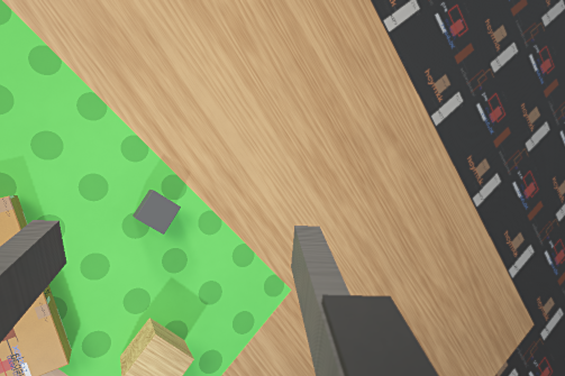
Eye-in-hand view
Q1. left or right of the jaws: the block at (x=156, y=211)
[A] left
[B] right
A1. [A]

Q2. Compute the distance along the gripper's forward axis from the finger tips to the cube at (x=155, y=360).
[A] 1 inch
[B] 8 inches
[C] 4 inches
[D] 2 inches
A2. [C]

Q3. From the wrist camera, does the cube at (x=155, y=360) show up left or right of the gripper?
[A] left
[B] right
A3. [A]

Q4. TCP to the point at (x=361, y=30), side/vertical/depth components?
[A] 7 inches to the left / 4 inches down / 13 inches forward
[B] 7 inches to the left / 4 inches up / 13 inches forward
[C] 7 inches to the right / 4 inches down / 13 inches forward
[D] 7 inches to the right / 4 inches up / 13 inches forward
A4. [D]

Q5. How far do I need to slide sideways to line up with the point at (x=32, y=115)?
[A] 6 inches to the left
[B] 6 inches to the right
A5. [A]

